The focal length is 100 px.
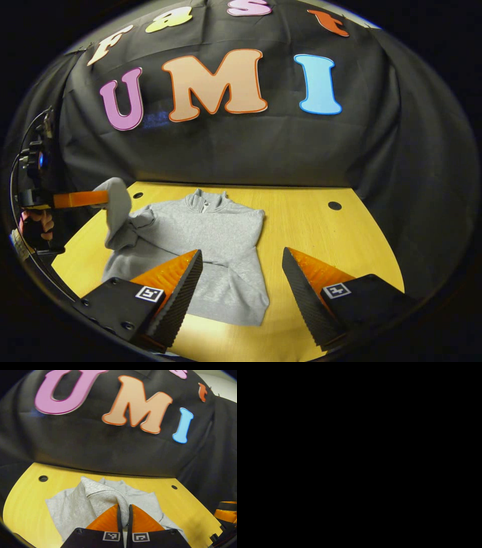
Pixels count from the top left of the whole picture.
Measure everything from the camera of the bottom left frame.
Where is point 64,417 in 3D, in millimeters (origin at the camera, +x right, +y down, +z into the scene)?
(-237, -207, 356)

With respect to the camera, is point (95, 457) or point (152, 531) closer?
point (152, 531)

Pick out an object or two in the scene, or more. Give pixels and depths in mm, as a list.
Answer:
- grey sleeve (102, 495): 146 mm

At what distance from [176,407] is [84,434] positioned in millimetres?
513

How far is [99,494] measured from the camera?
0.483ft

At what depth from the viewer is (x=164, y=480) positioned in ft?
2.06

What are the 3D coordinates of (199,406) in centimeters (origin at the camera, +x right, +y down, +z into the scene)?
(56.2, -44.0, 43.4)

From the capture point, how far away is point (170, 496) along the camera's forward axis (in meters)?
0.47

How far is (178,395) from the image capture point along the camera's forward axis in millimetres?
393

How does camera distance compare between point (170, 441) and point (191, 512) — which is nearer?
point (191, 512)

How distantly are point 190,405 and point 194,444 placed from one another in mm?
318

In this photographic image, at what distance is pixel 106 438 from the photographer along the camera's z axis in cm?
44.7

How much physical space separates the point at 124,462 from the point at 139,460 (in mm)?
84

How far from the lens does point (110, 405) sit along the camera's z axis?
1.219ft

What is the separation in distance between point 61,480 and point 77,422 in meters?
0.30

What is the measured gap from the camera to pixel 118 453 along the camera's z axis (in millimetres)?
496

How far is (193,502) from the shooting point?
43.0cm

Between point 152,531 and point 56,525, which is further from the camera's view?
point 56,525
